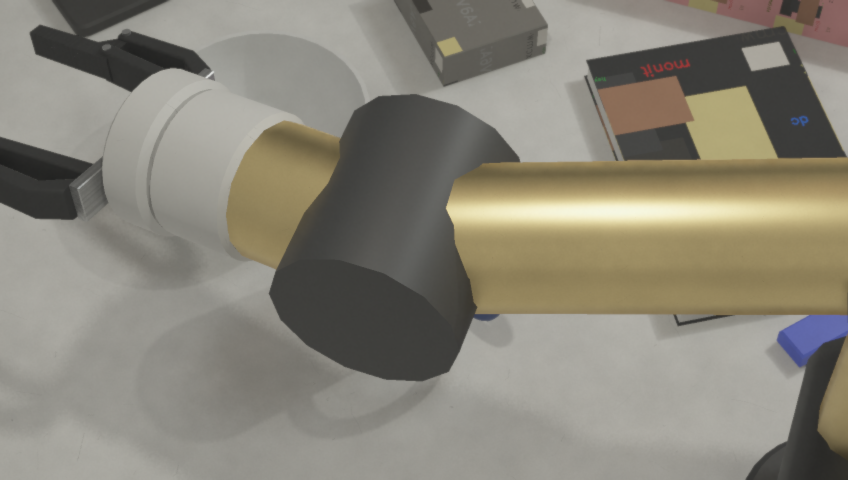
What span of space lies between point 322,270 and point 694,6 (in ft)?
1.812

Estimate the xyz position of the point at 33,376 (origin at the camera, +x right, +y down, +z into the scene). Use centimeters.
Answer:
(-22.9, 8.0, 97.6)

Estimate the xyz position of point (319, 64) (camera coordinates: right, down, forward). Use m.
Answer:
(-0.067, -0.113, 1.067)

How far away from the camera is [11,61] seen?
111.9 cm

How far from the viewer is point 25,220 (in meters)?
1.042

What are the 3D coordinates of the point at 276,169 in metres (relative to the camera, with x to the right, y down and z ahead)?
(-0.063, -0.030, 0.716)

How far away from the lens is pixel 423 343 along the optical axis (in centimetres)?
69.2

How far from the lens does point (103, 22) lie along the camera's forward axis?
1127 mm

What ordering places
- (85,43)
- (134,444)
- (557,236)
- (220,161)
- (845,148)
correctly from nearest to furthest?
(557,236), (220,161), (85,43), (134,444), (845,148)

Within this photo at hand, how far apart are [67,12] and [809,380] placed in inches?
22.43

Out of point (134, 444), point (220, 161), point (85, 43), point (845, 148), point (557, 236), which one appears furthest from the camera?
point (845, 148)

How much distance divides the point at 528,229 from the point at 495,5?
1.500 feet

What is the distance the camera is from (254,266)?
3.353 ft

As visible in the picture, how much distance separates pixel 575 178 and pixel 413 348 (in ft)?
0.322

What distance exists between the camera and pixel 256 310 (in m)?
1.003

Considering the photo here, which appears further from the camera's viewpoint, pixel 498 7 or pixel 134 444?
pixel 498 7

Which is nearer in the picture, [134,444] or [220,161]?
[220,161]

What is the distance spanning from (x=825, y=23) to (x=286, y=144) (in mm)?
523

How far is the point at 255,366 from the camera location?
98.1 cm

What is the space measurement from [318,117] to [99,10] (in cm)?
17.8

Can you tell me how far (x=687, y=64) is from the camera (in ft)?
3.596

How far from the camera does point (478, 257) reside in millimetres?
682
